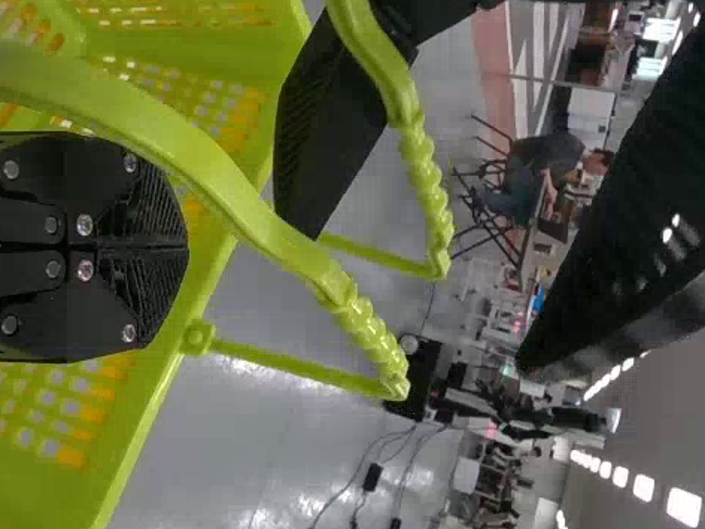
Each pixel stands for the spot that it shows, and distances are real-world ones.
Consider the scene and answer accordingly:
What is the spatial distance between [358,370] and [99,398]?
131.93 inches

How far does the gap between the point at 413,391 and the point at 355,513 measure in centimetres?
97.1

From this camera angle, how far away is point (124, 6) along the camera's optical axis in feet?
1.307

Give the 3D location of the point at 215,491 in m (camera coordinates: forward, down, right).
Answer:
(2.357, 0.890, -0.536)

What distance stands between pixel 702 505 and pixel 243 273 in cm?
492.2

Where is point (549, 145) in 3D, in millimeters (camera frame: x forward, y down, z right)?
(4338, -904, 1486)

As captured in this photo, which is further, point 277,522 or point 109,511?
point 277,522

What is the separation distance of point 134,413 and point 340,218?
254.8cm

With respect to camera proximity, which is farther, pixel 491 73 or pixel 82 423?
pixel 491 73

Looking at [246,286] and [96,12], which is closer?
[96,12]

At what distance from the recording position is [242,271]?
2152 mm

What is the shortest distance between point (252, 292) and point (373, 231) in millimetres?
1220

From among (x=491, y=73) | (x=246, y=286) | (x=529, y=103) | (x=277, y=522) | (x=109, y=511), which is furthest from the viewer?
(x=529, y=103)

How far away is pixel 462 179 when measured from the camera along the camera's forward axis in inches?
190.86

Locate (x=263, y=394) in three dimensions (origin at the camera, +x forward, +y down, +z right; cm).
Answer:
(253.6, 55.0, -37.7)

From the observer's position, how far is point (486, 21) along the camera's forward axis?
4.896 meters

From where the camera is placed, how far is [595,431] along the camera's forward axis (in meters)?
3.914

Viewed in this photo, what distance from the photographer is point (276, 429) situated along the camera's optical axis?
275.4cm

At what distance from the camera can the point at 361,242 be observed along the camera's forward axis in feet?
10.463

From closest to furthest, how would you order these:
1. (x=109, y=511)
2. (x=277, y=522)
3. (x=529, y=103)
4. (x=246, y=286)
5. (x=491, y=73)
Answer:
(x=109, y=511) → (x=246, y=286) → (x=277, y=522) → (x=491, y=73) → (x=529, y=103)

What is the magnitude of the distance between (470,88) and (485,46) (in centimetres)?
70.5

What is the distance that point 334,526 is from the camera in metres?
3.872

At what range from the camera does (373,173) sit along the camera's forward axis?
10.290 feet
